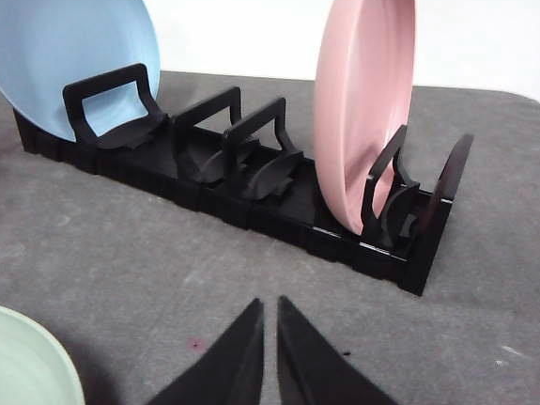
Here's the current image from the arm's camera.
Prompt: camera-to-point at (85, 284) minus camera-to-point at (247, 400)?
Response: 20.2 cm.

Prompt: Is it more than 10 cm from the camera to the point at (95, 207)? Answer yes or no.
Response: Yes.

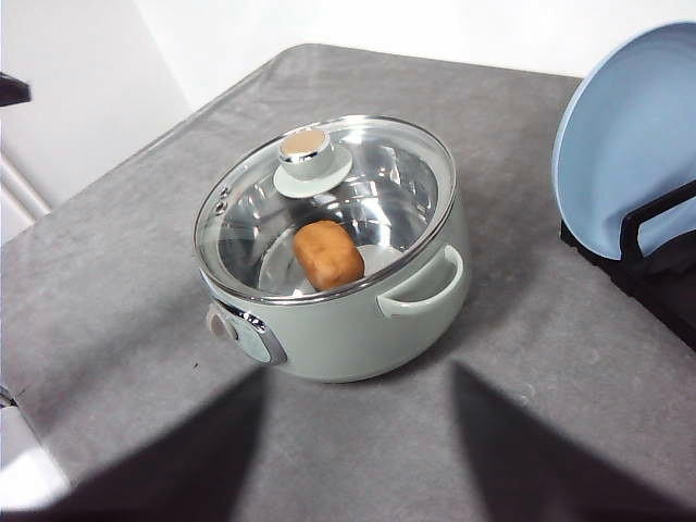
Prompt: Is it more than 30 cm from the camera to the point at (146, 270)? Answer yes or no.
Response: Yes.

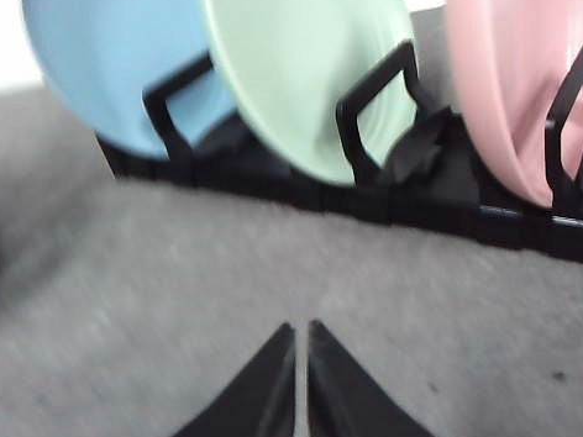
Prompt: Is it more than 50 cm from the camera to the point at (503, 320)? Answer yes or no.
Response: No.

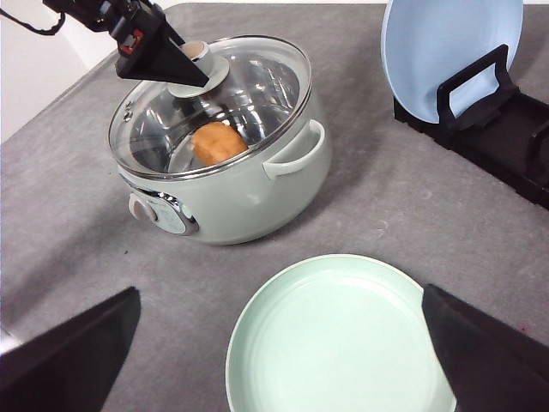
Prompt: Is it more than 20 cm from the camera to the point at (421, 213)? Answer yes or no.
Response: Yes.

